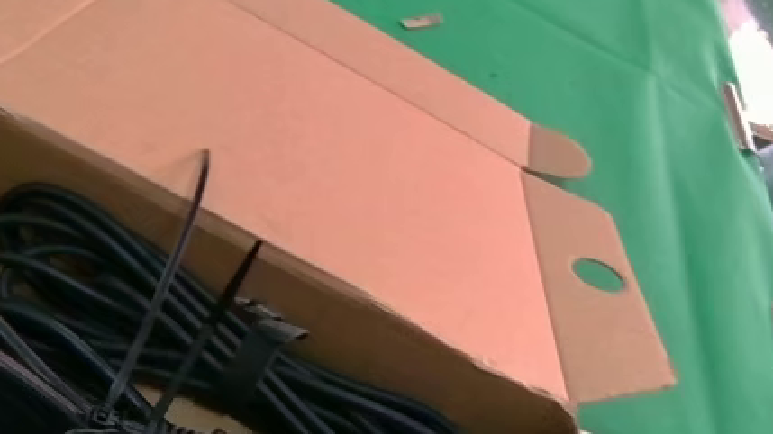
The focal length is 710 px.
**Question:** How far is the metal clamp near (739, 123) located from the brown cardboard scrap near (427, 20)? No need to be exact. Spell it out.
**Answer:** two hundred ninety-seven millimetres

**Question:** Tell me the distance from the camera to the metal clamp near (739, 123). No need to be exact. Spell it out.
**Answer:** five hundred sixty-nine millimetres

